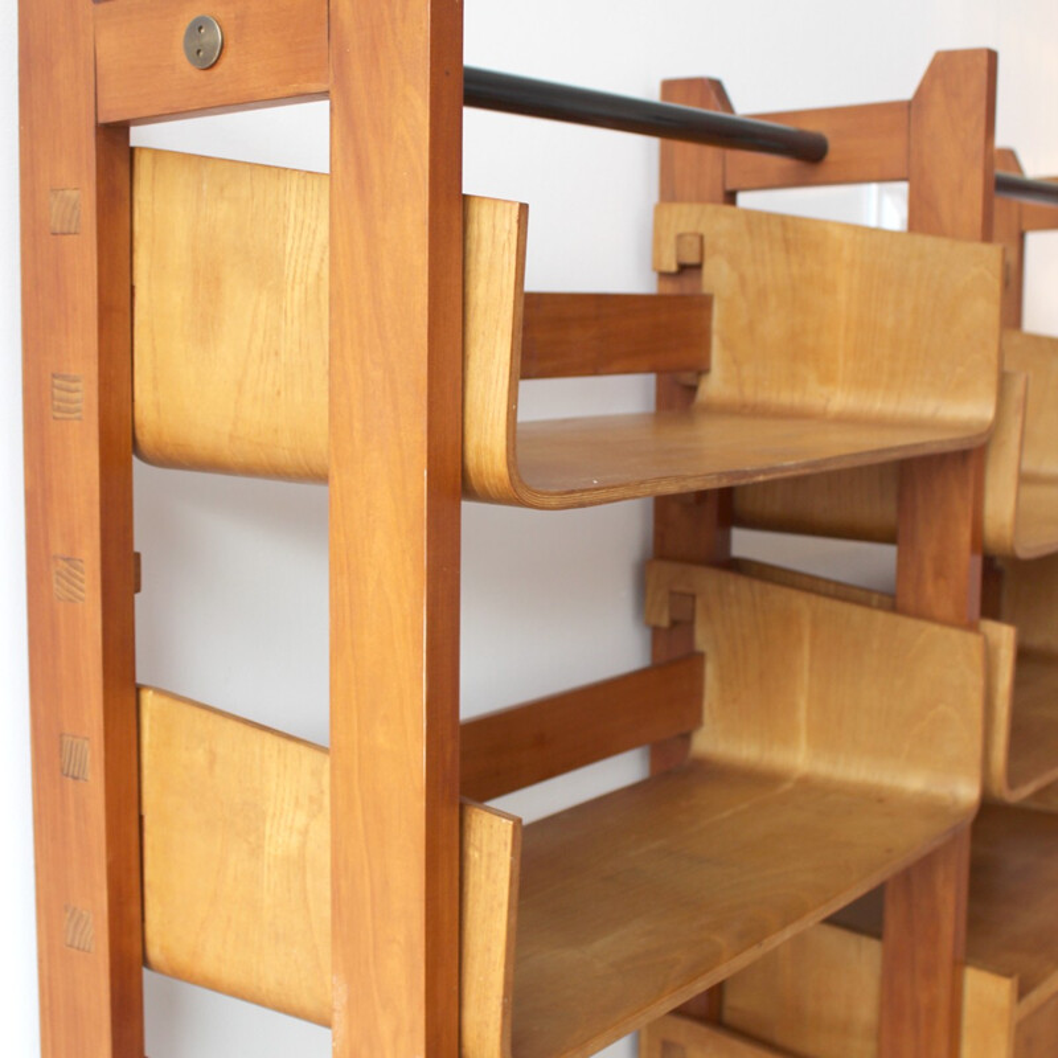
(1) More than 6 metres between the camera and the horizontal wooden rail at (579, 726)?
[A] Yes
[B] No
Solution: [B] No
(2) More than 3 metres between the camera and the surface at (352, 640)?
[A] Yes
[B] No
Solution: [B] No
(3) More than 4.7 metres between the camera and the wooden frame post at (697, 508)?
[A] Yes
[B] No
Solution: [B] No
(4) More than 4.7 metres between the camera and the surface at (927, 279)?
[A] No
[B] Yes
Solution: [A] No
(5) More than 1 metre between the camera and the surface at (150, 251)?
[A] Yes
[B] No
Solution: [A] Yes
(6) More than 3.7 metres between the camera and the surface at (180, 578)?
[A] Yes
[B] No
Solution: [B] No
